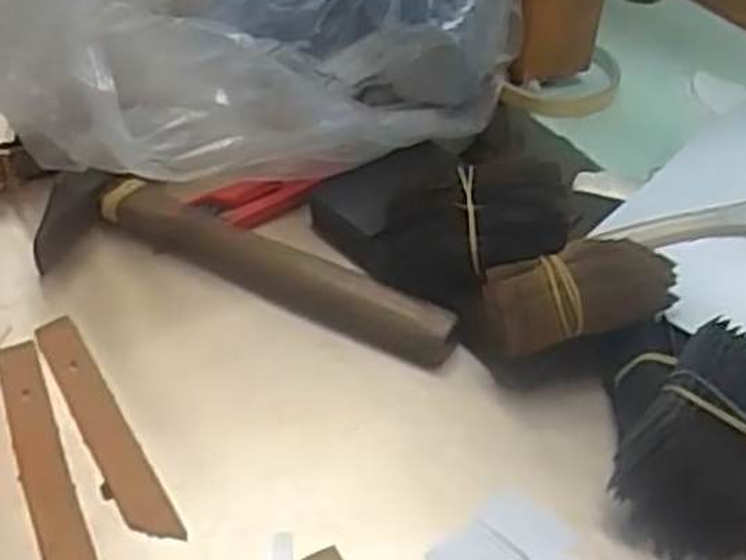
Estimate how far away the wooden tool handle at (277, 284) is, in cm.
45.8
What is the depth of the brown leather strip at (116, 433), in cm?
38.9
